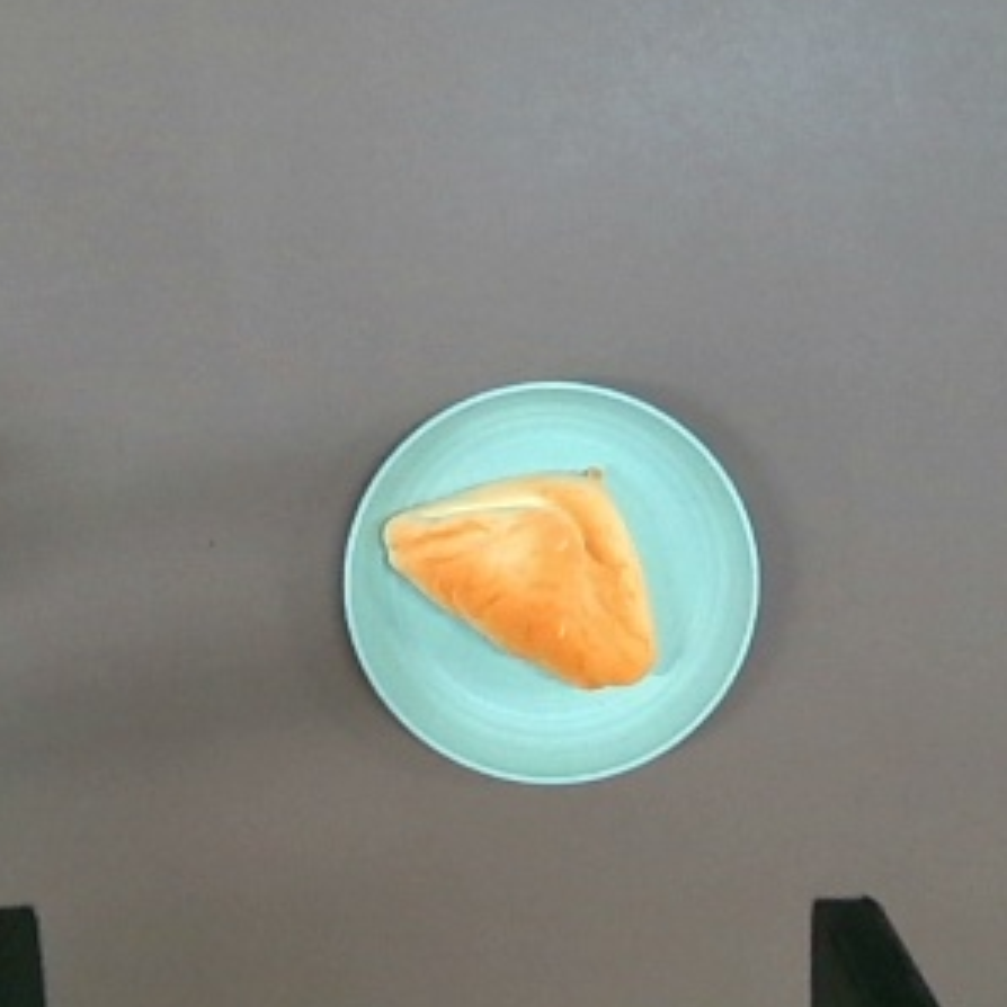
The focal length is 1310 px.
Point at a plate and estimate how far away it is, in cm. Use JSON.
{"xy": [488, 711], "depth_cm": 64.6}
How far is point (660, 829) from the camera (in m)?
0.67
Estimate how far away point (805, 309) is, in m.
0.62
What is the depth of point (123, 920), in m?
0.68
